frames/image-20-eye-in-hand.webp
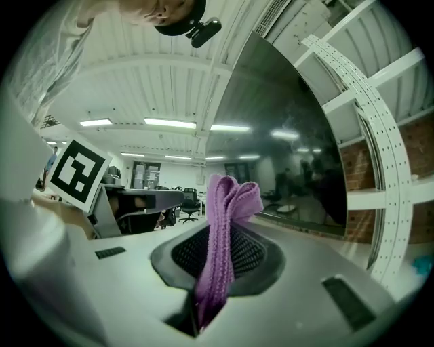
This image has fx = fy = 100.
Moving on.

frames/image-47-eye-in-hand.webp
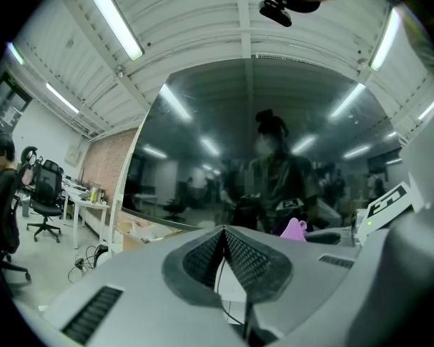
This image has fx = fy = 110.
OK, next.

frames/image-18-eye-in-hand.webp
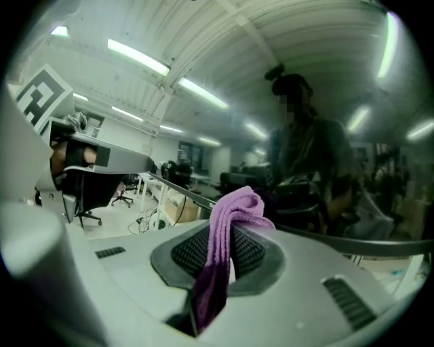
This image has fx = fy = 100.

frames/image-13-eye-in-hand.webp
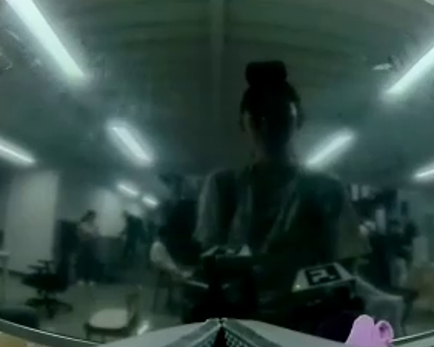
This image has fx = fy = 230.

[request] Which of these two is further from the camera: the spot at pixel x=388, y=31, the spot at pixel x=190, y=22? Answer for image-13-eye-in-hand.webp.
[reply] spot at pixel x=190, y=22
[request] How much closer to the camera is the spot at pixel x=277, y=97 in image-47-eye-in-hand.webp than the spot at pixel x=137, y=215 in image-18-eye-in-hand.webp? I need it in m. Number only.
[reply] 1.52
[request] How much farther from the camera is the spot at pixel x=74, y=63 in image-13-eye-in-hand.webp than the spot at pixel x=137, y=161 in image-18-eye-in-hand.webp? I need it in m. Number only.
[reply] 1.49
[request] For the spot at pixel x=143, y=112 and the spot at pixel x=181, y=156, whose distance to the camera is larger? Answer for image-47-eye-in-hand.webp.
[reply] spot at pixel x=143, y=112
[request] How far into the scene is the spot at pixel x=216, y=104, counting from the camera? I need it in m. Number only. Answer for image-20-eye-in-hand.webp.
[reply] 1.76
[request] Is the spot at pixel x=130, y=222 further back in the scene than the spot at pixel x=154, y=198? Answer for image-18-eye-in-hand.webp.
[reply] No
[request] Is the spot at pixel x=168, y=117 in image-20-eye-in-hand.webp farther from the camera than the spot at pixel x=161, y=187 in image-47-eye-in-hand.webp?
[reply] Yes
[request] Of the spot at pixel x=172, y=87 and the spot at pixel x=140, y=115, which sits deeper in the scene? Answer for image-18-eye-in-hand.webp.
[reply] spot at pixel x=140, y=115
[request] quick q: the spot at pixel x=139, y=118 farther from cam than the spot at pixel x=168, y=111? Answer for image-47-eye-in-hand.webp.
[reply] Yes
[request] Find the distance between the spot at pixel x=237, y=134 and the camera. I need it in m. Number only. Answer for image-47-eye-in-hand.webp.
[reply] 0.26
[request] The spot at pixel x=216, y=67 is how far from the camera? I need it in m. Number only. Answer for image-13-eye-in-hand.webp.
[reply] 1.71
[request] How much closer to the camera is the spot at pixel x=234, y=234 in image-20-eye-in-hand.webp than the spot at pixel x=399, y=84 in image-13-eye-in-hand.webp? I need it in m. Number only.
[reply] 1.55
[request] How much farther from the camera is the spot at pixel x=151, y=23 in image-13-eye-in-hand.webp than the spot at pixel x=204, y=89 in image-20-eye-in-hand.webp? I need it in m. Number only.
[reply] 0.26
